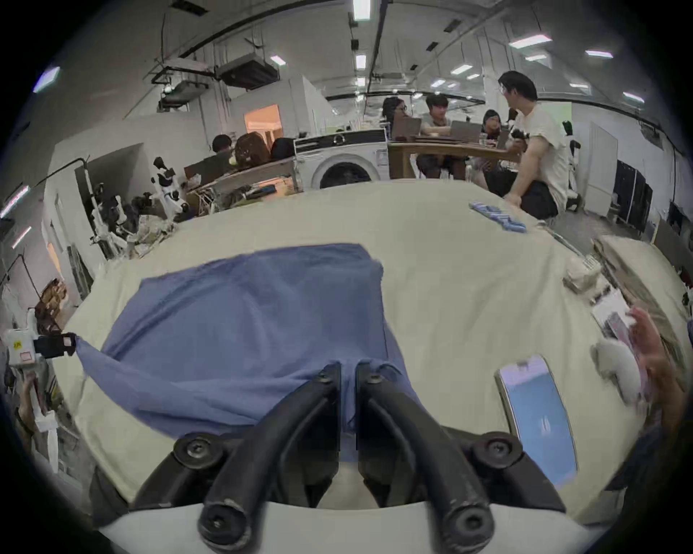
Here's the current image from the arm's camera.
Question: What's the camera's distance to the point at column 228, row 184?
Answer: roughly 1.31 meters

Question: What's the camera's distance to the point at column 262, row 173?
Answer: roughly 1.25 meters

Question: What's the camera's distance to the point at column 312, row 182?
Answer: roughly 1.27 meters

